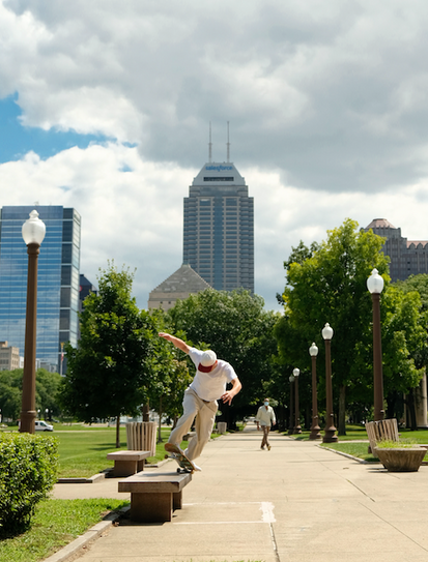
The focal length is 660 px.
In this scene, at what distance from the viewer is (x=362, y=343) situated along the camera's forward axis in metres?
40.7

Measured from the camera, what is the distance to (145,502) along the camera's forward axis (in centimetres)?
818

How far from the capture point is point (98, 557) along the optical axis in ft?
20.2

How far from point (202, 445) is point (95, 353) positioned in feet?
43.3

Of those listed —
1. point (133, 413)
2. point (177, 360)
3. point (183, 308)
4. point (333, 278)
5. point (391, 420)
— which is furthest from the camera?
point (183, 308)

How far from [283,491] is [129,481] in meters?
4.04

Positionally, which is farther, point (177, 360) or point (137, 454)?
point (177, 360)

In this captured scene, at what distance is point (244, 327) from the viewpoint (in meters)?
60.8

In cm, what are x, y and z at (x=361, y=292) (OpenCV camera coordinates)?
(926, 72, 4145)

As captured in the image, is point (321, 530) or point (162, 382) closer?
point (321, 530)

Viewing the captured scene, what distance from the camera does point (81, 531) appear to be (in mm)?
7194

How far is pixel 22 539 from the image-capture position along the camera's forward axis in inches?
262

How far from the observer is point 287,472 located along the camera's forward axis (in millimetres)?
14924

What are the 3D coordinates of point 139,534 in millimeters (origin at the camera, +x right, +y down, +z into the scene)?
(-827, 2814, 7324)

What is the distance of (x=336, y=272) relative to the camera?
42006 mm

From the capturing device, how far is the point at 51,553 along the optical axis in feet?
20.3

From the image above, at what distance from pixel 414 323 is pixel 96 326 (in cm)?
2508

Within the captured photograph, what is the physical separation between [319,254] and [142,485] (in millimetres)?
36309

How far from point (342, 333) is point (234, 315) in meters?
20.0

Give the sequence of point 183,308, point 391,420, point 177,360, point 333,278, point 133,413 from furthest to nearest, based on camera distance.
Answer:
1. point 183,308
2. point 333,278
3. point 177,360
4. point 133,413
5. point 391,420

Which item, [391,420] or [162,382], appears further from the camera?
[162,382]

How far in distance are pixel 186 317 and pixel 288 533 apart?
54.1 m

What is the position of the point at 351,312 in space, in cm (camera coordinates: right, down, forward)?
(859, 194, 4105)
